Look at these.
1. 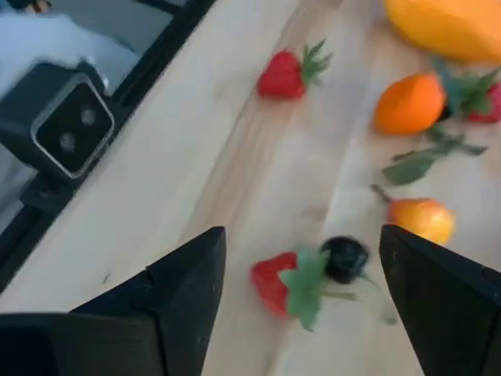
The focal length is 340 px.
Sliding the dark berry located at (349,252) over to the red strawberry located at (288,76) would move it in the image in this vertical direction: up.
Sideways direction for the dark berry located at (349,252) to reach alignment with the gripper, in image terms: left.
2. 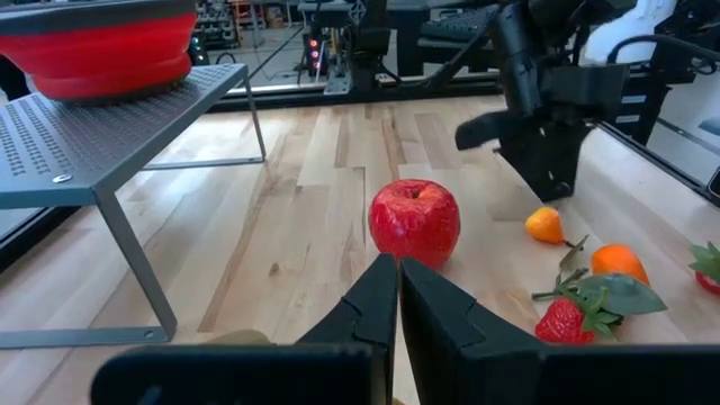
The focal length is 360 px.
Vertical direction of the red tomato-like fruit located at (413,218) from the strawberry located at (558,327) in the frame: up
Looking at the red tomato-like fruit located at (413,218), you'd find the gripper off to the left in this shot.
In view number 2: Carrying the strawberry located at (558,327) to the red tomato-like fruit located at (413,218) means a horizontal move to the left in the frame.
